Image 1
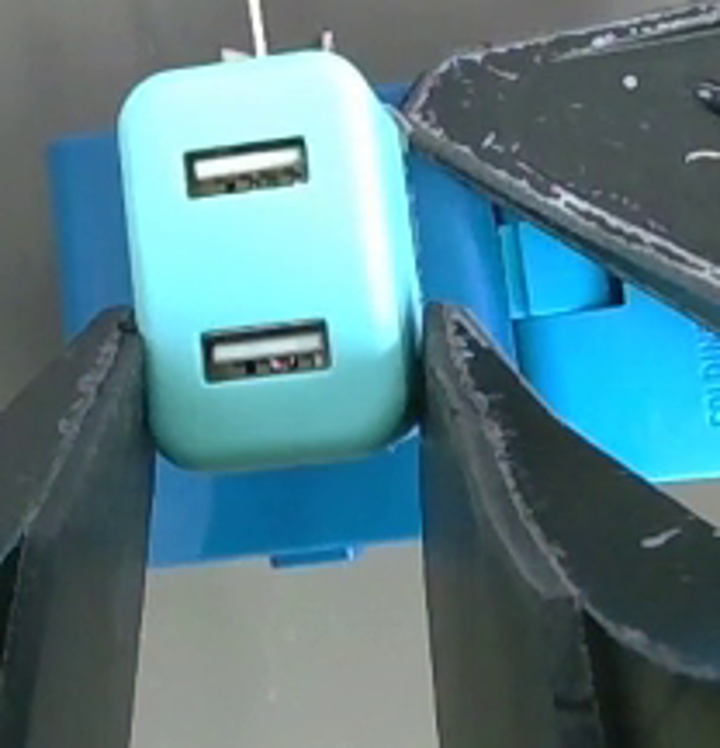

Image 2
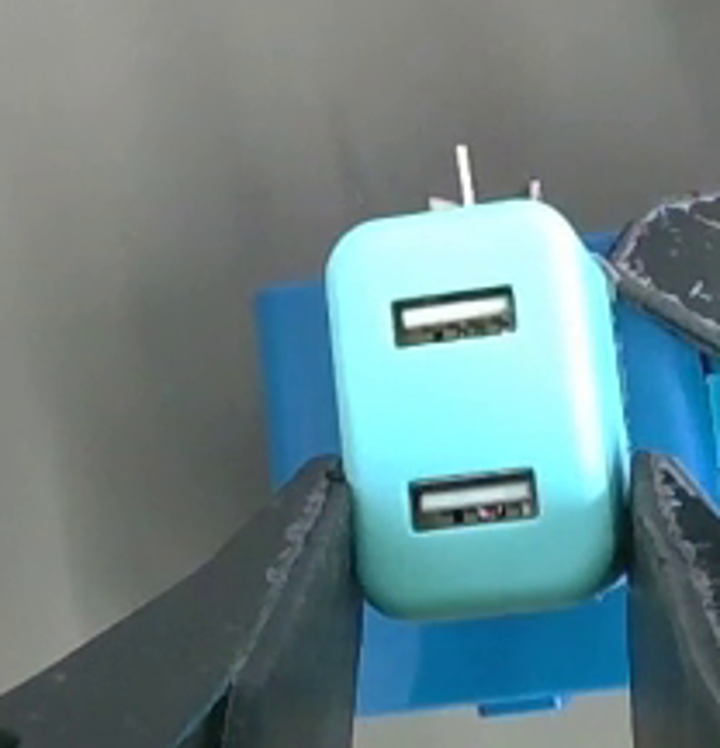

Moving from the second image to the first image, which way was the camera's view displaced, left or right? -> Right
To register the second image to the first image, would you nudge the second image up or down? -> Up
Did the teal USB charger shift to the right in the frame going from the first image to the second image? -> Yes
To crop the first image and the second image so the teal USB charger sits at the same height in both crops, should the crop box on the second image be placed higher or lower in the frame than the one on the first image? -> Lower
